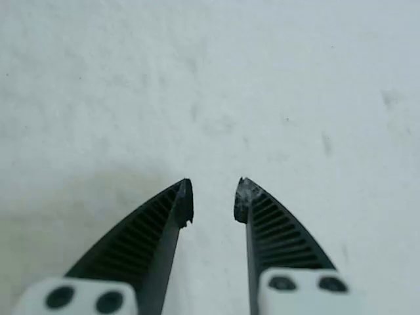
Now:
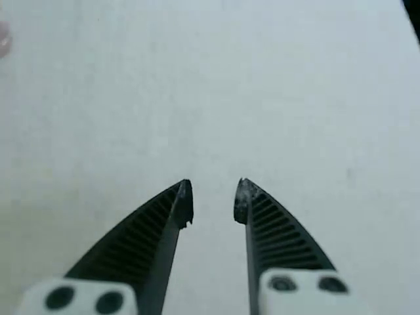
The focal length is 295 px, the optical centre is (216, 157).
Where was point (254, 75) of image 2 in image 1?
out of view
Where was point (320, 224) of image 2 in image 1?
[354, 154]
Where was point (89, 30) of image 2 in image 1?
out of view
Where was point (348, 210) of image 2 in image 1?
[387, 138]
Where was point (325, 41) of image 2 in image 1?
out of view
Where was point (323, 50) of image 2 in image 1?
out of view
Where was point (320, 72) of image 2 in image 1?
out of view
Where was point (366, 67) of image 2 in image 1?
out of view
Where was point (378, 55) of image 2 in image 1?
out of view
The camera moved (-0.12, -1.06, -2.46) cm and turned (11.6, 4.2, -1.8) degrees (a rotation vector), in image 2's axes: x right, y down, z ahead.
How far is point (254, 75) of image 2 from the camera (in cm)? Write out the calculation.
Match in image 1: out of view, so can't triangulate
Depth by eye ≈ 28.0 cm
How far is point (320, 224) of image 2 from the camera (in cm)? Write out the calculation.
Match in image 1: (354, 154)
Lens distortion: small
Corrected for the turn = (354, 154) rotated by (-11.6, -4.2, 1.8) degrees = (330, 218)
Disparity in x = 330 - 320 = 10 px
Pixels from centre = 330 - 216 = 114 px
Depth = (focal length · move right - pixels from centre · move ahead) / disparity = (295 · (-0.12) - 114 · (-2.46)) / 10 = (-35.4 - (-280.44)) / 10 = 245.04 / 10 = 24.5 cm
